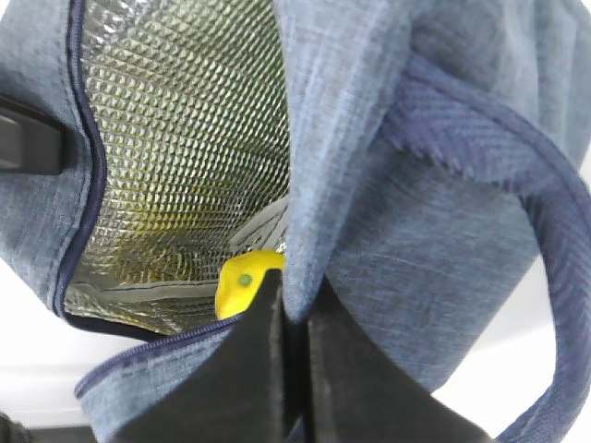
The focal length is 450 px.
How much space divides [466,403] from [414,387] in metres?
0.24

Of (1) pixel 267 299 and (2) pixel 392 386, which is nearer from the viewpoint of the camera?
(2) pixel 392 386

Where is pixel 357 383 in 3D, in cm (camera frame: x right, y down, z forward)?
(0.9, 2.7, 6.9)

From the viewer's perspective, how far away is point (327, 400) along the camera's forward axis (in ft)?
0.21

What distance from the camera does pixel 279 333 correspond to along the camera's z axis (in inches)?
3.39

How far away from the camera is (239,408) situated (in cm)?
6.2

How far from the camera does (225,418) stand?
0.06 metres

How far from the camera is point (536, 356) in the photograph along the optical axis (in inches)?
9.93

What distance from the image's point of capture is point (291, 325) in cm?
9.4

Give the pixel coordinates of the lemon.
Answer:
[242,281]

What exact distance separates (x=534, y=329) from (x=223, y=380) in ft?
0.78

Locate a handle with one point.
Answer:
[517, 176]

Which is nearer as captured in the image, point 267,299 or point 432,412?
point 432,412

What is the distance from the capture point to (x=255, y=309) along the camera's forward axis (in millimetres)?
94

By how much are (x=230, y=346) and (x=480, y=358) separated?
0.778 feet

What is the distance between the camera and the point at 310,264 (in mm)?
99

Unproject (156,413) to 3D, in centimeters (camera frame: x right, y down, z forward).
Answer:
(-1.9, 2.8, 6.1)

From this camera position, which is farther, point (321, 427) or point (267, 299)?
point (267, 299)

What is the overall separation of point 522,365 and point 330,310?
21.4 cm
